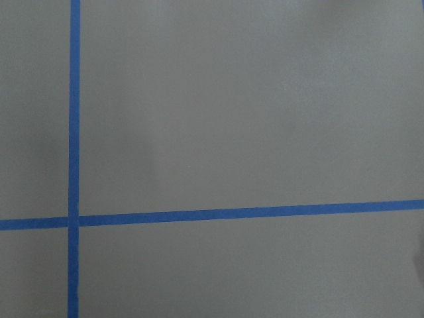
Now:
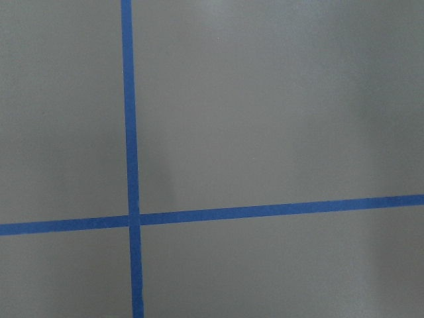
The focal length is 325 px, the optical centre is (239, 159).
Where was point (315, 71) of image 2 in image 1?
[251, 87]
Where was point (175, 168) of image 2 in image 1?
[114, 173]
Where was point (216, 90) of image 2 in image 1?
[157, 101]
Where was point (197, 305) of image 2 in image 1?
[129, 302]
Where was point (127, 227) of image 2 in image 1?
[66, 228]
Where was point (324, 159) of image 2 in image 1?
[255, 169]
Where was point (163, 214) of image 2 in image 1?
[101, 216]
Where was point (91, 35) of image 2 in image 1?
[39, 45]
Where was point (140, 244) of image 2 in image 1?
[77, 244]
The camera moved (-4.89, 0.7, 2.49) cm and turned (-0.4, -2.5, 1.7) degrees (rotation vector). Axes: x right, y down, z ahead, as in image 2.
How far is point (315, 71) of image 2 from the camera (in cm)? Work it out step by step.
In image 1: (251, 87)
Lens distortion: small
Corrected for the turn = (251, 87) rotated by (0.4, 2.5, -1.7) degrees = (263, 84)
Parallax in x = 263 - 315 = -52 px
Pixels from centre = 263 - 239 = 24 px
Depth = (focal length * move right - pixels from centre * move ahead) / parallax = (325 * (-4.89) - 24 * 2.49) / (-52) = (-1589.25 - 59.76) / (-52) = -1649.01 / (-52) = 31.7 cm
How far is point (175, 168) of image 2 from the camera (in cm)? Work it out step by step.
In image 1: (114, 173)
Lens distortion: small
Corrected for the turn = (114, 173) rotated by (0.4, 2.5, -1.7) degrees = (130, 174)
Parallax in x = 130 - 175 = -45 px
Pixels from centre = 130 - 239 = -109 px
Depth = (focal length * move right - pixels from centre * move ahead) / parallax = (325 * (-4.89) - (-109) * 2.49) / (-45) = (-1589.25 - (-271.41)) / (-45) = -1317.84 / (-45) = 29.3 cm
